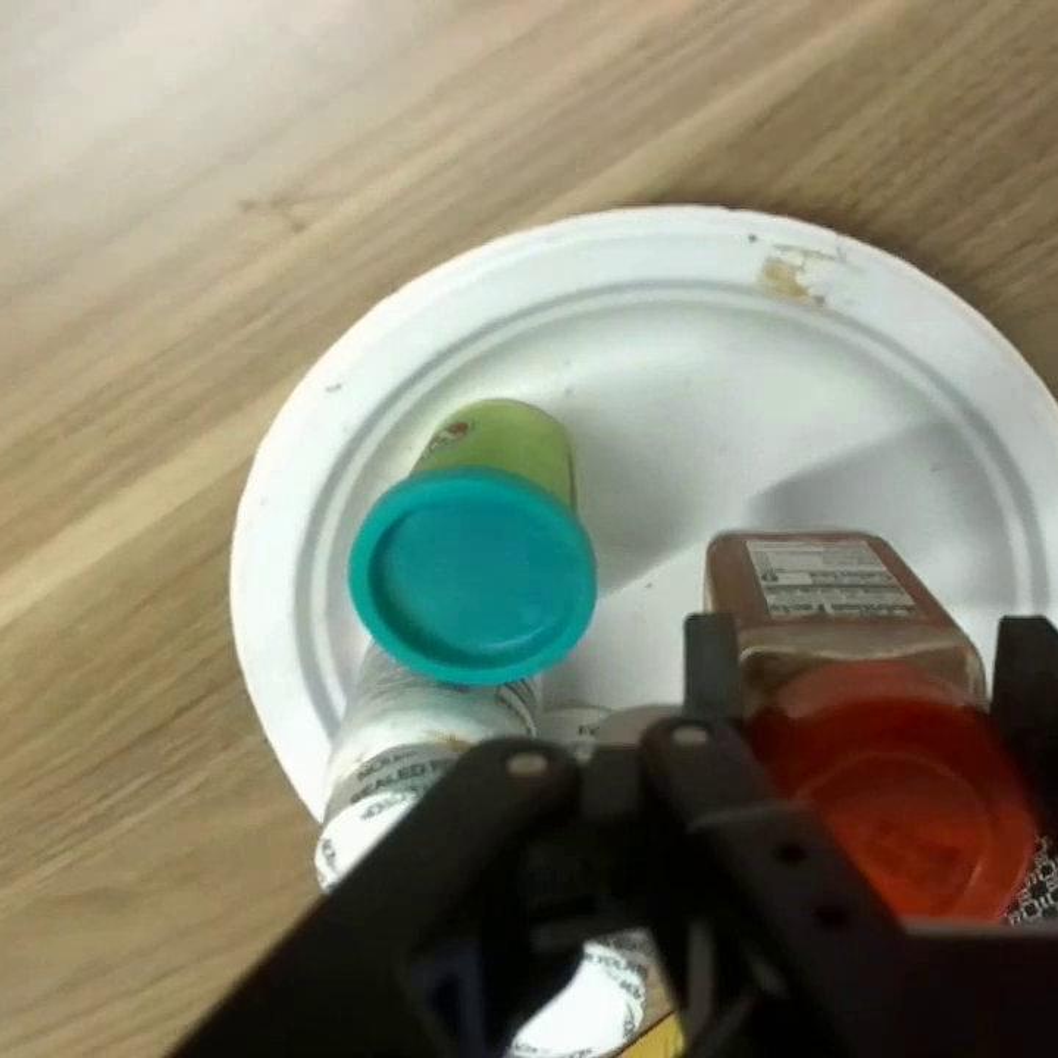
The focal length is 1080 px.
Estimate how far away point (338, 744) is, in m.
0.24
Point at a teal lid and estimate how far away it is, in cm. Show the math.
Pixel: (470, 556)
Edge pixels: (350, 575), (594, 575)
Size in pixels = 594 − 350 = 244 px
Real size ≈ 4.9 cm
Distance from the camera = focal length × real size / size in pixels = 1080 × 4.9 / 244 = 21.7 cm
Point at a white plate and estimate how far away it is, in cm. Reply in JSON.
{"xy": [783, 391], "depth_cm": 26.1}
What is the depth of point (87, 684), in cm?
30.1
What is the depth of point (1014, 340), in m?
0.26
